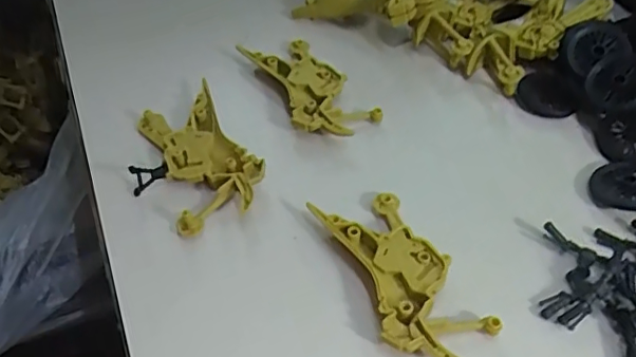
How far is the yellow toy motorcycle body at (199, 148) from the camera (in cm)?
33.5
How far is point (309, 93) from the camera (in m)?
0.37
